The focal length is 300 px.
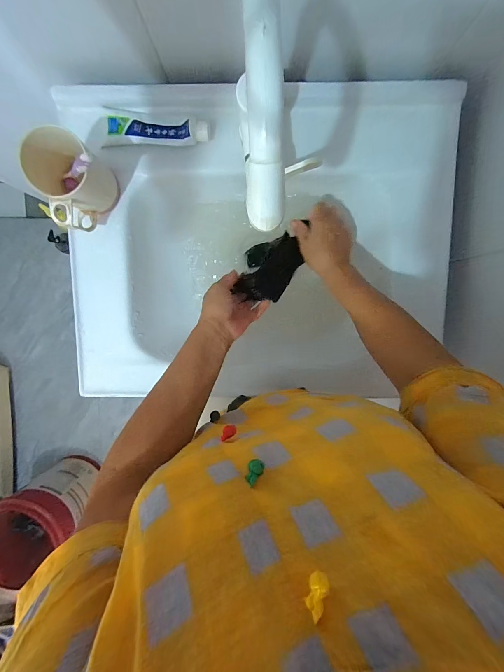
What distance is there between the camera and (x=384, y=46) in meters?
0.408

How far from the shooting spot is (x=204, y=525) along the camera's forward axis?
19.6 centimetres

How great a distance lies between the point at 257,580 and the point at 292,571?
21mm

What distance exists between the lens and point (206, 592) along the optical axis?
0.163 m

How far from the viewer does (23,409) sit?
1.279 metres

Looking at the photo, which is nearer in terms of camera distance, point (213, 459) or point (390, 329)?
point (213, 459)

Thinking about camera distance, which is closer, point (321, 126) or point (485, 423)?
point (485, 423)

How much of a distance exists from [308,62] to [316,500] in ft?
1.798

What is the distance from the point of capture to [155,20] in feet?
1.254

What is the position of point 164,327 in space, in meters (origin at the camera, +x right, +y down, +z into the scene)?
(-0.162, -0.016, 0.547)

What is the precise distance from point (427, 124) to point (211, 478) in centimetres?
54.1

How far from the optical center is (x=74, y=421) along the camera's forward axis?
1.382 meters

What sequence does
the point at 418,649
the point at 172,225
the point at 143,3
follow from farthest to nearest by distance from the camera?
the point at 172,225 > the point at 143,3 > the point at 418,649

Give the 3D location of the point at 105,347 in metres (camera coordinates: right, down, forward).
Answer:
(-0.256, 0.021, 0.519)

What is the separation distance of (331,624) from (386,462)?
10.2cm

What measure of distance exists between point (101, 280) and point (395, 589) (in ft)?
1.726

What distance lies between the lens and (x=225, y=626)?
0.493ft

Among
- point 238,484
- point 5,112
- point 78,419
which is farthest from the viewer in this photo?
point 78,419

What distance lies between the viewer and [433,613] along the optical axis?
142mm

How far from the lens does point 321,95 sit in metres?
0.430

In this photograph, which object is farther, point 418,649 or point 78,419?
point 78,419

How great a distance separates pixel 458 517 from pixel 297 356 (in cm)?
34.4

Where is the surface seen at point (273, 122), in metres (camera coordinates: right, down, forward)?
(0.013, -0.128, 0.178)
